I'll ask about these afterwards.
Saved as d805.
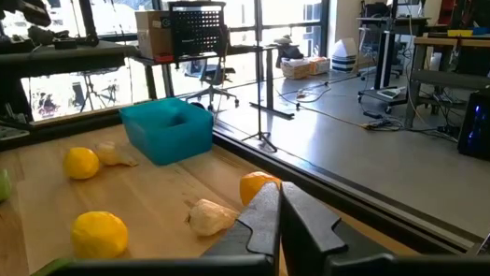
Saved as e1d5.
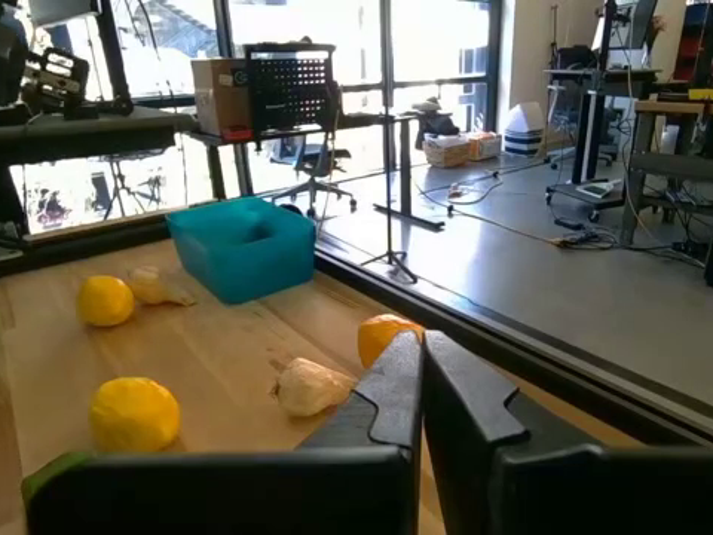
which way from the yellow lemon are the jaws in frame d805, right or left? right
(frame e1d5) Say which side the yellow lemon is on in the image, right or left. left
